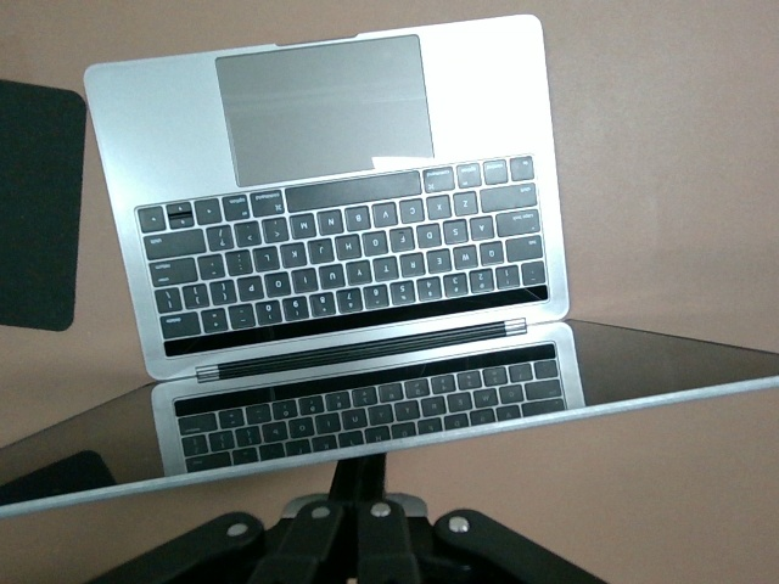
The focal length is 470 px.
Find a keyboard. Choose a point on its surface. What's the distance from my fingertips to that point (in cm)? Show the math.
Where the fingertips would meet: pixel (363, 475), depth ≈ 16.4 cm
Keyboard: pixel (245, 426), depth ≈ 23.2 cm
Forward = object depth − fingertip depth = 23.2 − 16.4 = 6.8 cm
Right of the fingertips ≈ -6.3 cm
Down from the fingertips ≈ 0.1 cm
Straight-line distance = √(forward² + right² + down²) = √(6.8² + (-6.3)² + 0.1²) = 9.3 cm
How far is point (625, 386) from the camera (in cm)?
16.0
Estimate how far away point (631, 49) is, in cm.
32.8
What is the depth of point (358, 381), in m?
0.296
